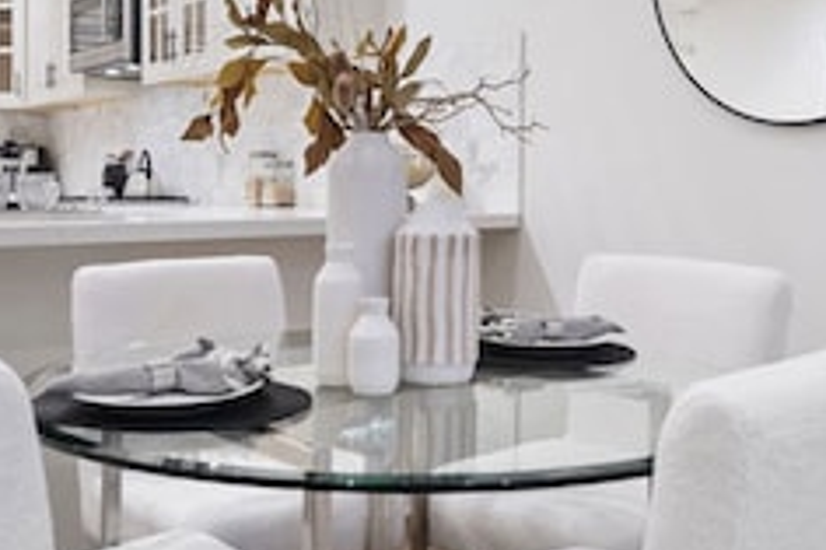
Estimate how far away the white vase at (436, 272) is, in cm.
155.2
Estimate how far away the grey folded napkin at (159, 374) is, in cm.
139.1
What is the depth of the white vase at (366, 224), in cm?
160.8
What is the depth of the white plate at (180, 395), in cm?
130.5
